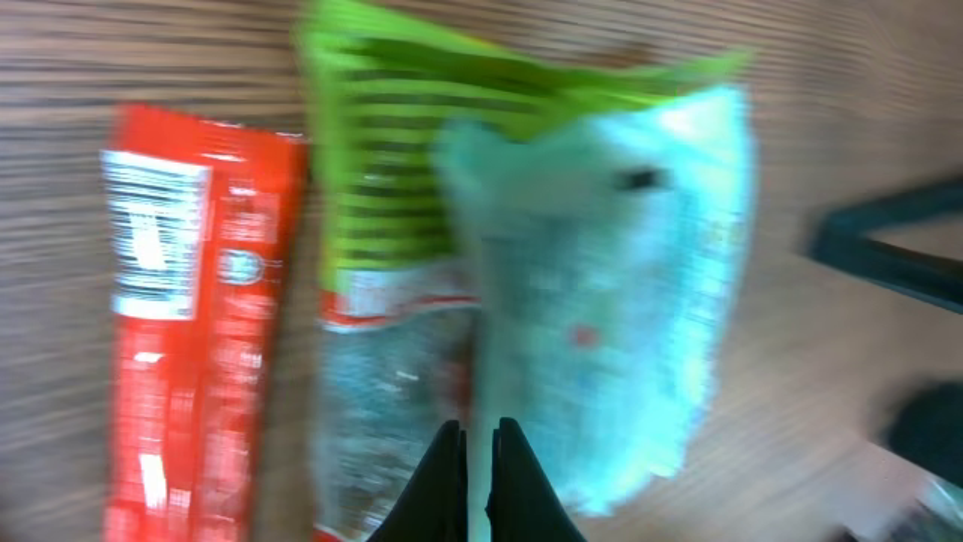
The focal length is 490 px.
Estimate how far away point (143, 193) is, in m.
0.10
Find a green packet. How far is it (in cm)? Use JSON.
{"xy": [402, 74], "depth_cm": 10.0}
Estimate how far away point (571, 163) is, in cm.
10.6
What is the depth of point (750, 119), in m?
0.21
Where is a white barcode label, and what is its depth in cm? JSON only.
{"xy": [155, 187], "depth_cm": 9.9}
